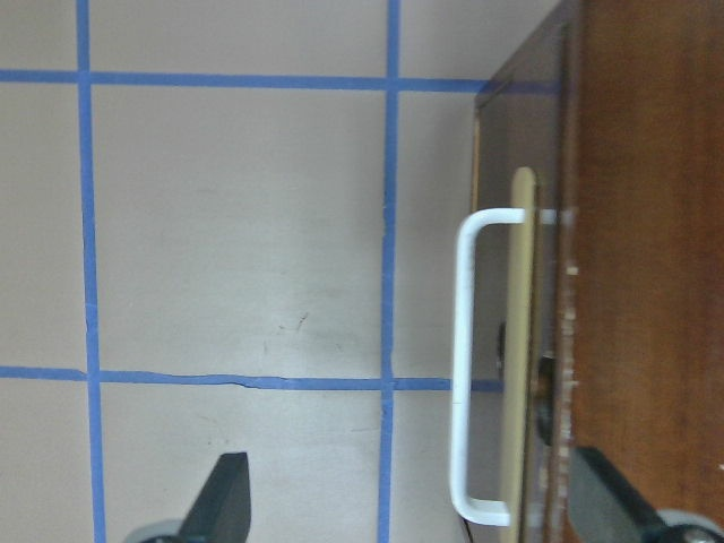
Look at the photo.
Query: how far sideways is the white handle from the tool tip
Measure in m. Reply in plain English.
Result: Taken left-right from the claw, the white handle is located 0.050 metres right.
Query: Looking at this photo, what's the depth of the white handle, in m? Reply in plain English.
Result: The picture puts the white handle at a depth of 0.285 metres.
